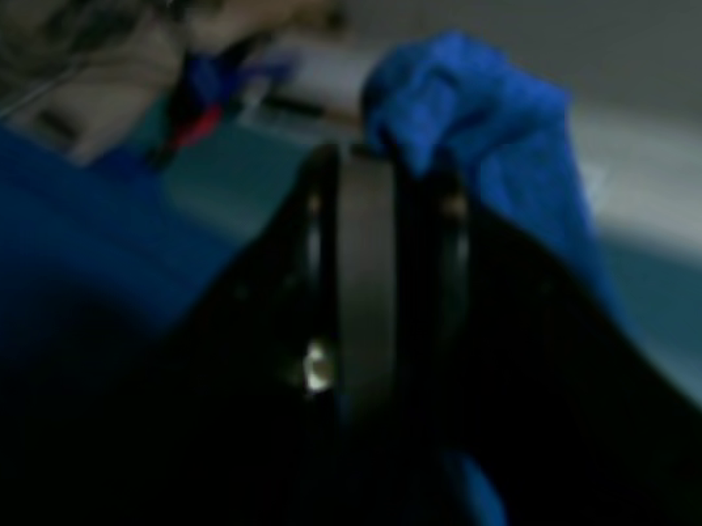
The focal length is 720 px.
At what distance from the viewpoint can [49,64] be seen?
37.09 inches

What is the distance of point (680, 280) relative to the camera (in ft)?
1.509

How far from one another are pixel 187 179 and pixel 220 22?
26.9 centimetres

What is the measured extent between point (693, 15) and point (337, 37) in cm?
41.0

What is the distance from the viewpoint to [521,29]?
0.545 meters

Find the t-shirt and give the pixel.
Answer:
[474,105]

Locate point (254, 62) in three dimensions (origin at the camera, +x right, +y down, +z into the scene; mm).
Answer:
(-102, -217, 762)

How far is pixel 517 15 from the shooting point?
0.537m

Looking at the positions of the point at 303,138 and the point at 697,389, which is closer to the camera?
the point at 697,389

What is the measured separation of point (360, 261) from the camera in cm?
9.6

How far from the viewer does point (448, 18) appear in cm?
57.9

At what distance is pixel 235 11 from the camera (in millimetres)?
873

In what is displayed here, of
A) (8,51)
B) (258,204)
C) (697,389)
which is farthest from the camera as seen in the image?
(8,51)

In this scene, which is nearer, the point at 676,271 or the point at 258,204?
the point at 676,271

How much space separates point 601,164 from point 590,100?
0.193 feet

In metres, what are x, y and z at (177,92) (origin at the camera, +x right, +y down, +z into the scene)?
(-0.183, -0.183, 0.763)

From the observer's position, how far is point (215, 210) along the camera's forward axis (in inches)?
26.19

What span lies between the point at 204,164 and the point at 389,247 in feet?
2.099
